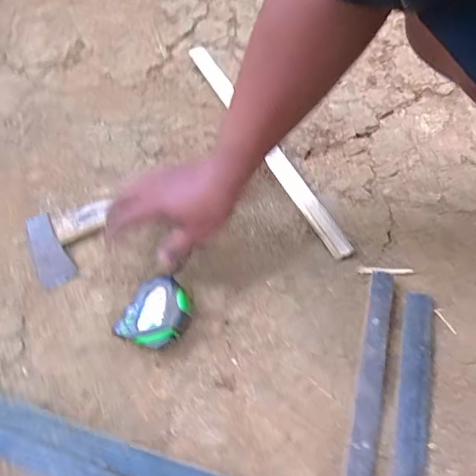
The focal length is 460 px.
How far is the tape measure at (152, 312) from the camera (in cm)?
51.7
